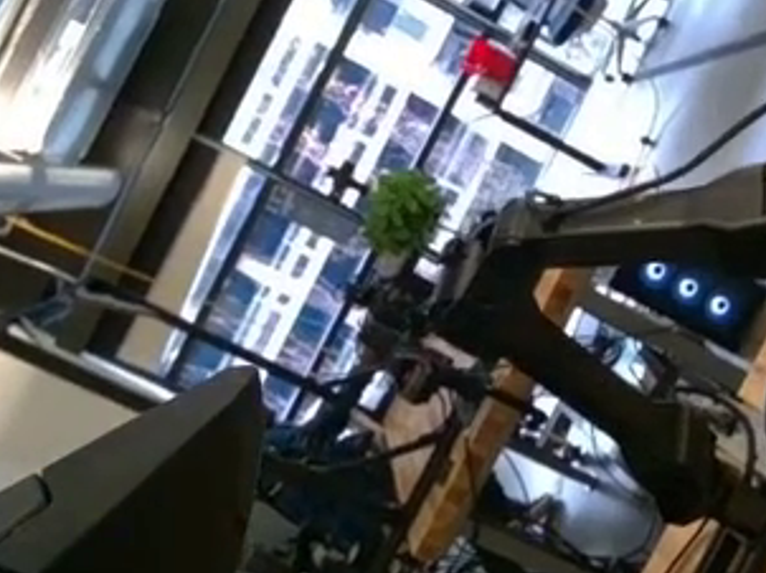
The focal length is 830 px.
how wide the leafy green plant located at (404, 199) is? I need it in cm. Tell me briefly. The leafy green plant located at (404, 199) measures 18 cm across.
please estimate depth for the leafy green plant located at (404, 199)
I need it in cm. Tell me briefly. The distance between the lens and the leafy green plant located at (404, 199) is 190 cm.
